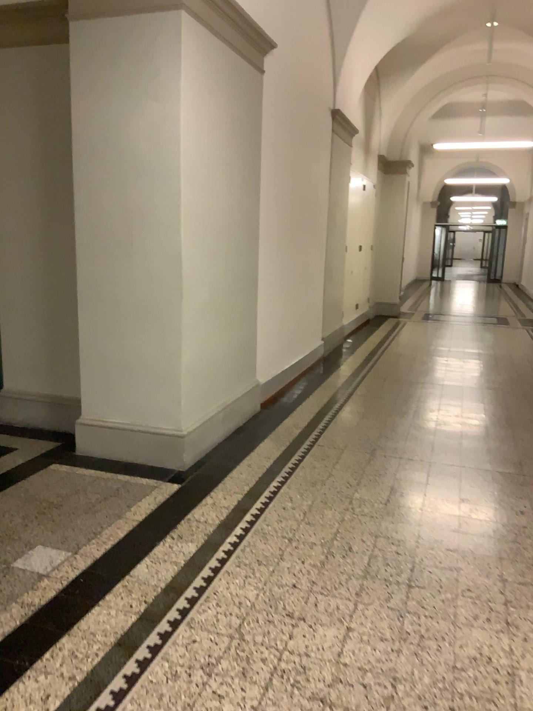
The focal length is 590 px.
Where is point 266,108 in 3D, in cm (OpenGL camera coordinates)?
(1, 187, -464)

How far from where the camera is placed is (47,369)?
182 inches

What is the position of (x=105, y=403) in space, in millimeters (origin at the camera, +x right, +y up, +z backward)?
(-1073, -369, -3990)

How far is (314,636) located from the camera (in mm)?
2299

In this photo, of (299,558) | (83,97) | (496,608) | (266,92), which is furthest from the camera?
(266,92)

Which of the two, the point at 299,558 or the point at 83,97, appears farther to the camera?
the point at 83,97

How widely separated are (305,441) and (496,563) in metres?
1.86

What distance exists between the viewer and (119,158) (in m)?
3.65

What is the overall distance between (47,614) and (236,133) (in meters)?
3.30

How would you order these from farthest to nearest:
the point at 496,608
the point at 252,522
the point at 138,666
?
the point at 252,522 > the point at 496,608 > the point at 138,666

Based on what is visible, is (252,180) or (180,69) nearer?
(180,69)

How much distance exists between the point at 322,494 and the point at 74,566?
1.51 m

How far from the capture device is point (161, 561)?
279 centimetres

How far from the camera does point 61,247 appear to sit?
439 cm

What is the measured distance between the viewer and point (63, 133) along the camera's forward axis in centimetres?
420

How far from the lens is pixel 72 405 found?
458cm

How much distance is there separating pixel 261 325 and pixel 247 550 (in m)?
2.33

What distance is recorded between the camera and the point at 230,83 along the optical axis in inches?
163

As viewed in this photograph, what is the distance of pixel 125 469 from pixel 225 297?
1.40 m

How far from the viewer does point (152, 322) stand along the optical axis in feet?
12.4

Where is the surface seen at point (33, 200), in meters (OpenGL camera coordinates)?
(-1.71, 1.08, -4.37)

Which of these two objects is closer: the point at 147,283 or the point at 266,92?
the point at 147,283

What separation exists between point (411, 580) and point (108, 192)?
2.80m
